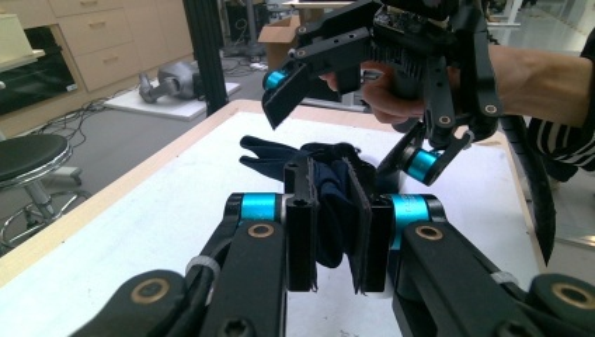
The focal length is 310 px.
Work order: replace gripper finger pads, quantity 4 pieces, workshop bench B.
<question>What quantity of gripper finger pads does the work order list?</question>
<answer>4 pieces</answer>
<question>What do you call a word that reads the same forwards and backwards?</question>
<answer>A word that reads the same in both directions is called a palindrome.</answer>
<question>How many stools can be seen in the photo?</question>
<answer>One stool</answer>
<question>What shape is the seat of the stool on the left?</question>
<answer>Round</answer>
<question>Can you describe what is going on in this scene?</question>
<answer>A black gripper with bright blue parts is holding a piece of dark blue fabric over a white table. A person's hand is holding another similar gripper device close by. Behind the table is a room with drawers, cables on the floor and a cardboard box.</answer>
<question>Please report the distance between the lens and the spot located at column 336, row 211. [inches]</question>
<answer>3.7</answer>
